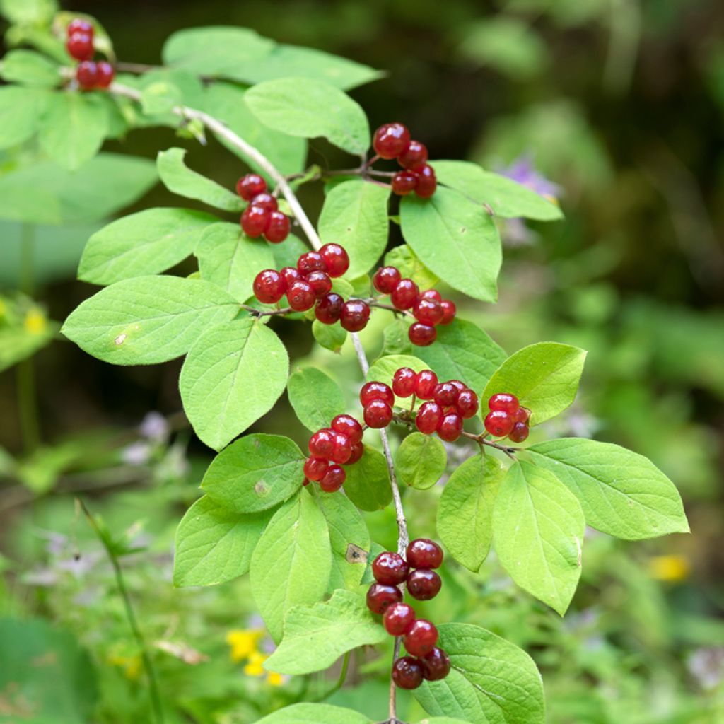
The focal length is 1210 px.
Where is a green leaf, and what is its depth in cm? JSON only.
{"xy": [148, 319], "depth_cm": 27.3}
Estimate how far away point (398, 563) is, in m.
0.259
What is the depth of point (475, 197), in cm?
32.7
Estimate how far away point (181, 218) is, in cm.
31.5
